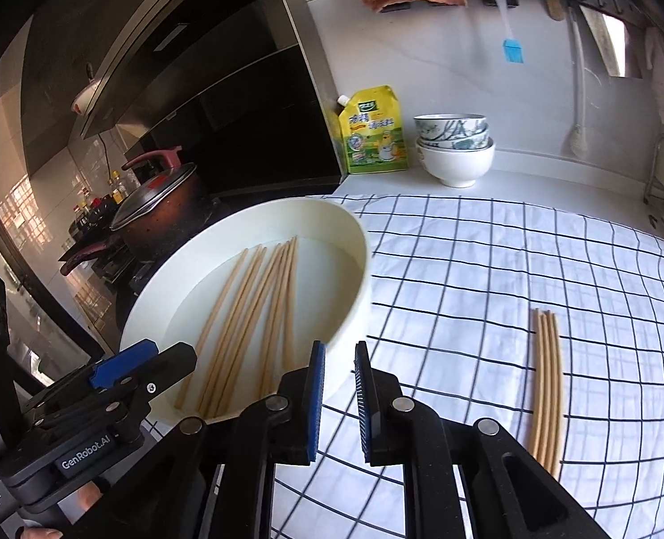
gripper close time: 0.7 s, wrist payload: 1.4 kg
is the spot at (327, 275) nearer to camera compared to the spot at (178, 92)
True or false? True
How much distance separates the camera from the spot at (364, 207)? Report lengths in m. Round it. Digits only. 0.41
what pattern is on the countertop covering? dark grid lines on white
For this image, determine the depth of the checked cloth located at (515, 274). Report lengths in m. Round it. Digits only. 0.25
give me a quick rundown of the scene A kitchen counter seen from a gripper camera, with black jaws in the foreground. A big white basin holds several thin wooden sticks, and more sticks lie together on the cloth to the right. Behind are a yellow pouch, some stacked bowls and a stove with a pot.
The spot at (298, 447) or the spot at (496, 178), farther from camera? spot at (496, 178)
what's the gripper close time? 0.7 s
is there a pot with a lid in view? Yes, a lidded pot is at the left, on the stove.
